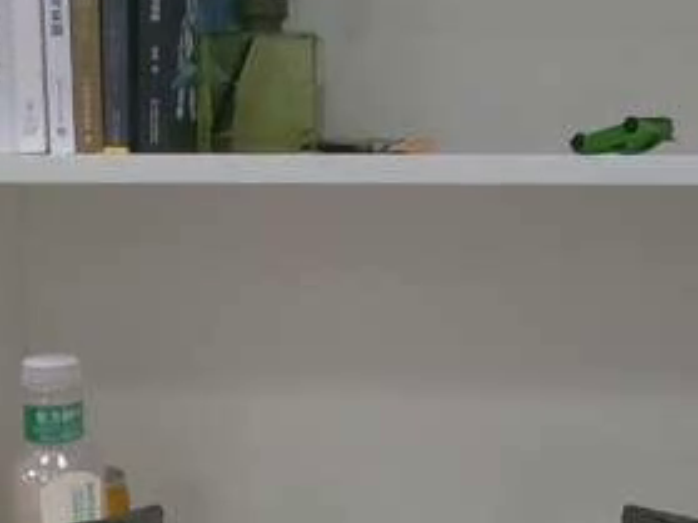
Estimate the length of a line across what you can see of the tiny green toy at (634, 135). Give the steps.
Real size ≈ 7.6 cm
Edges: (574, 135), (671, 135)
Size in the image = 671 - 574 = 97 px
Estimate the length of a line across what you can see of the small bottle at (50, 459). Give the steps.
Real size ≈ 5.3 cm
Edges: (21, 459), (98, 459)
Size in the image = 98 - 21 = 77 px
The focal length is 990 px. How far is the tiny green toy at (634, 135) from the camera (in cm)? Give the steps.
Distance = focal length × real size / size in the image = 990 × 7.6 / 97 = 77.6 cm
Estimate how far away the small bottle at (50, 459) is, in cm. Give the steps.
Distance = focal length × real size / size in the image = 990 × 5.3 / 77 = 68.1 cm
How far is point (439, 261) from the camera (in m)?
0.87
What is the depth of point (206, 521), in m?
0.92
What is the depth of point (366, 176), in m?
0.61
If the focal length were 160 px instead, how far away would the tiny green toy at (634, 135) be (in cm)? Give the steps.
Distance = focal length × real size / size in the image = 160 × 7.6 / 97 = 12.5 cm
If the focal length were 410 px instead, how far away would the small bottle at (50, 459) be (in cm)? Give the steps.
Distance = focal length × real size / size in the image = 410 × 5.3 / 77 = 28.2 cm
